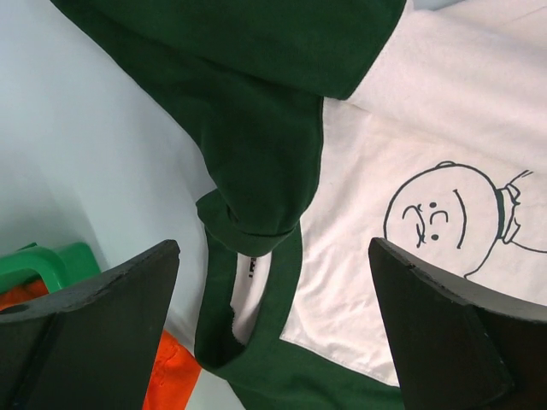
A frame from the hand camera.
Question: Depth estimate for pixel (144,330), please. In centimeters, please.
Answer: 11 centimeters

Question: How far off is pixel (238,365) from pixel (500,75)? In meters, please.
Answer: 0.29 meters

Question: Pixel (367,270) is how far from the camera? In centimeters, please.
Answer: 26 centimeters

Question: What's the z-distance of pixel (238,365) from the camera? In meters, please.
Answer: 0.27 meters

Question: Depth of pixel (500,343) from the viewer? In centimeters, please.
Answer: 6 centimeters

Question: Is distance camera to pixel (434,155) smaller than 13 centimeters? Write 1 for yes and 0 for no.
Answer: 0

